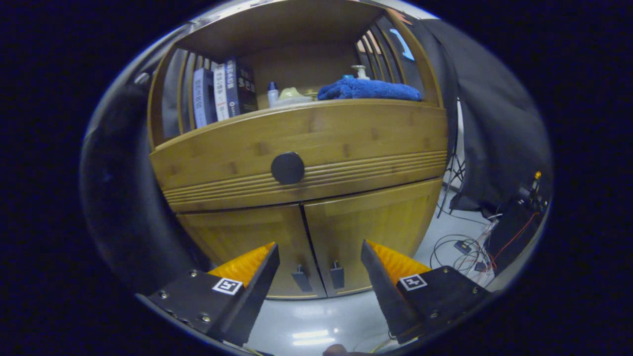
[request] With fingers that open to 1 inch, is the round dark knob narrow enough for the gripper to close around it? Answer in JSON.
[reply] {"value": false}
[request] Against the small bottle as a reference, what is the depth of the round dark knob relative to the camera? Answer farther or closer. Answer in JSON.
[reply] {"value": "closer"}
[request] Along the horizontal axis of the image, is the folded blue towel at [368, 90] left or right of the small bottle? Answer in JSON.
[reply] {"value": "right"}
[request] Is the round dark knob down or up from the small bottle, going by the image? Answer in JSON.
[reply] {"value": "down"}
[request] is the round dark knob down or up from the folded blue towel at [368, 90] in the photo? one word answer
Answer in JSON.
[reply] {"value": "down"}
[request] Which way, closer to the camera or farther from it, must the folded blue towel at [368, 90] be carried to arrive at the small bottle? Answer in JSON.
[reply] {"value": "farther"}
